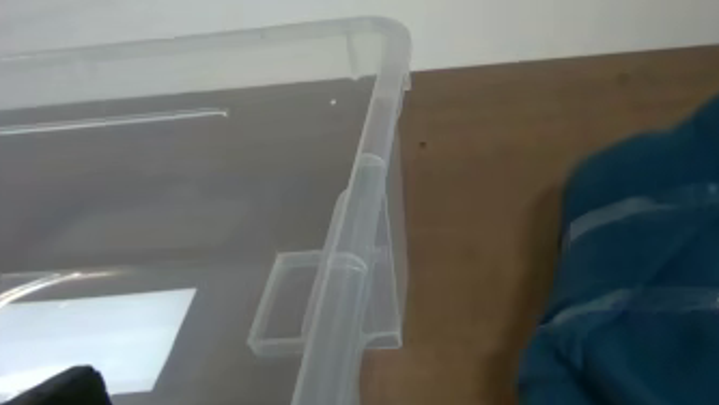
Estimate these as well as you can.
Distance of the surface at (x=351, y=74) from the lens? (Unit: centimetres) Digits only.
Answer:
34.2
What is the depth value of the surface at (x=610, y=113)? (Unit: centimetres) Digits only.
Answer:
49.6
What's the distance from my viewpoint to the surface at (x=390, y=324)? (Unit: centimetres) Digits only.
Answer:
34.6
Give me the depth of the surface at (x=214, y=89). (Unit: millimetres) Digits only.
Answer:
359
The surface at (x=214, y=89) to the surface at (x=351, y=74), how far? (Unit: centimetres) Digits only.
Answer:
7.1
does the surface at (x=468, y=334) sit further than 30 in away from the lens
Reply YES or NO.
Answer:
NO
